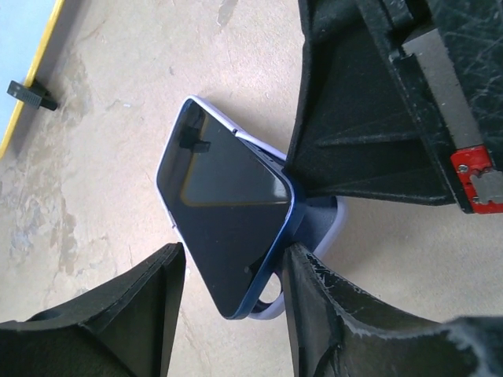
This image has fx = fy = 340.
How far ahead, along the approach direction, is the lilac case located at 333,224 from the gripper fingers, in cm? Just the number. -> 0.7
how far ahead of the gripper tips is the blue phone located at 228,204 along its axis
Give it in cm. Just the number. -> 2.7
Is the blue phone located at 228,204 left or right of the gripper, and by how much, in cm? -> left by 0.4
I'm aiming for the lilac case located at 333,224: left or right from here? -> right
